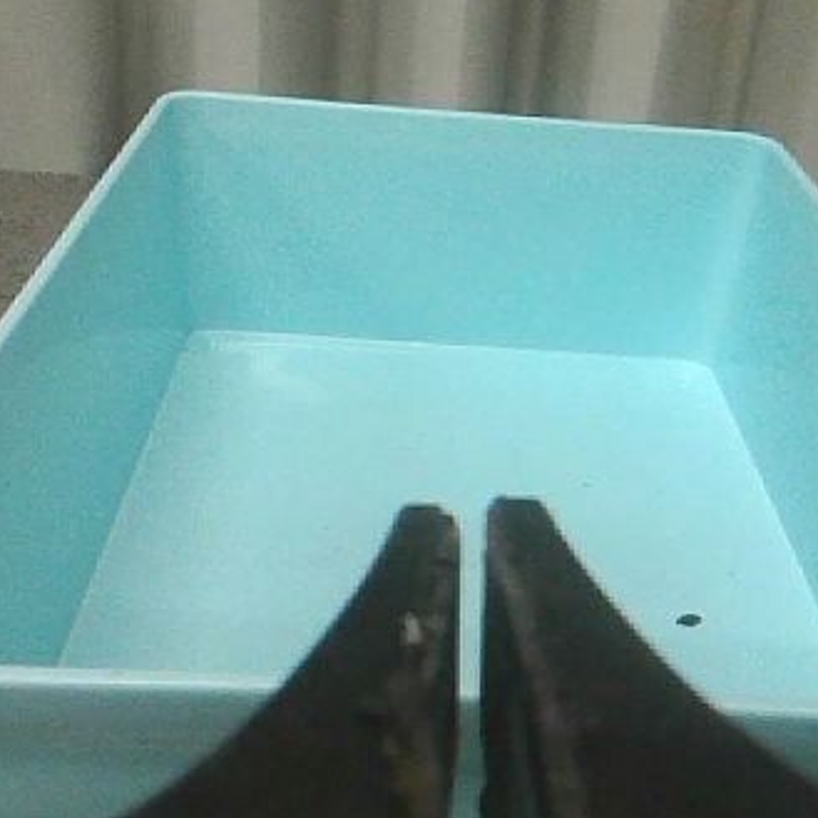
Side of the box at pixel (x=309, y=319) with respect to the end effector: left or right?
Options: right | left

left

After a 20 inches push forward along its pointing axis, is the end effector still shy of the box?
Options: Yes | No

No

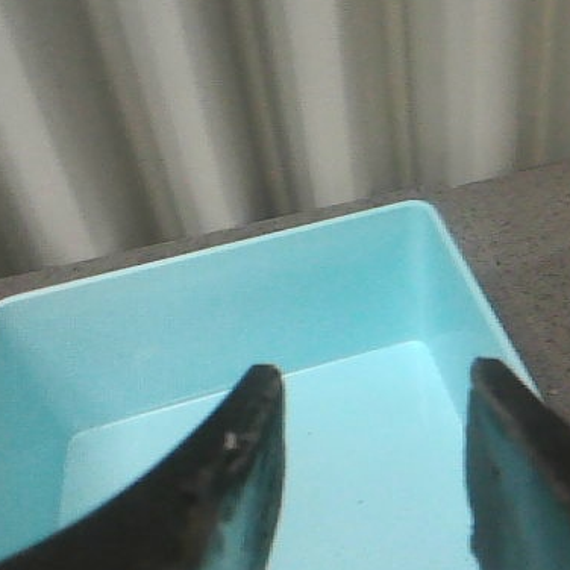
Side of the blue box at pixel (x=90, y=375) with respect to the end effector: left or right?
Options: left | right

left

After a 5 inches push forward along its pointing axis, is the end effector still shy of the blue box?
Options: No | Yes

Yes

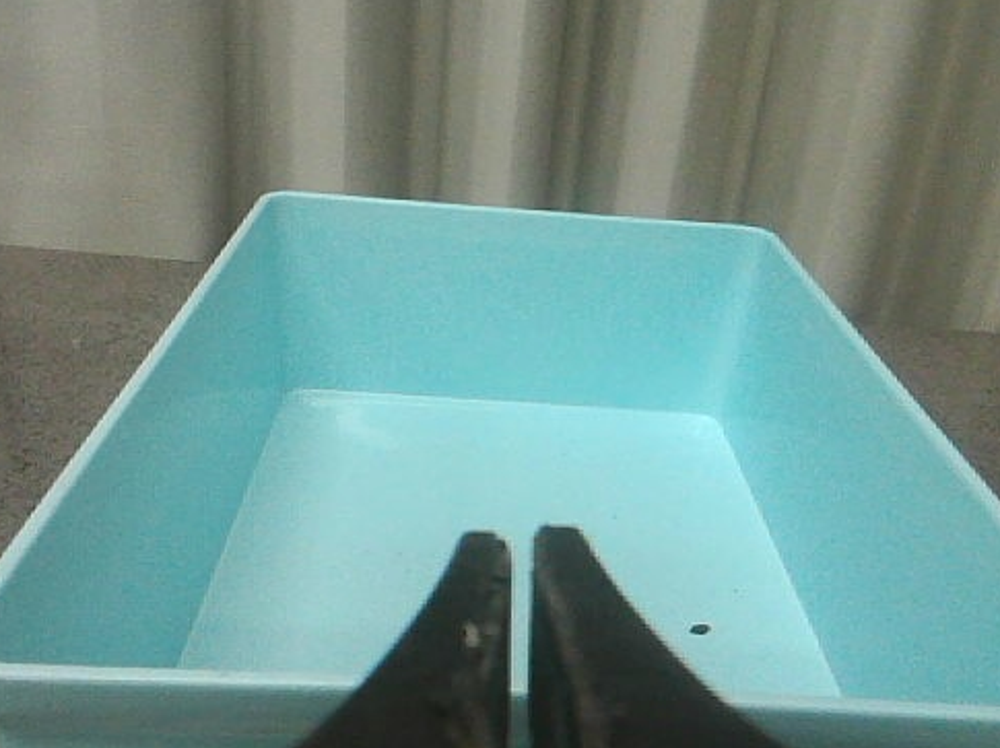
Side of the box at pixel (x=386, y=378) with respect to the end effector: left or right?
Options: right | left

left

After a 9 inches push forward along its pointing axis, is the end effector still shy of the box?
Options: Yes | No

Yes

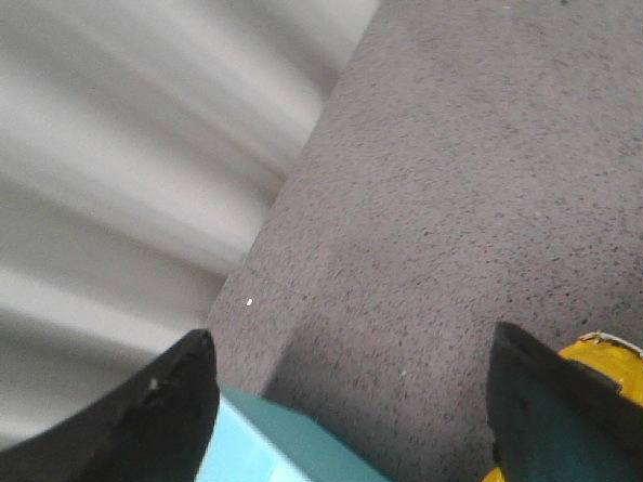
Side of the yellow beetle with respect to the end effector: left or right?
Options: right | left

right

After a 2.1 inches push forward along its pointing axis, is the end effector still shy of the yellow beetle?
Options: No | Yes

Yes

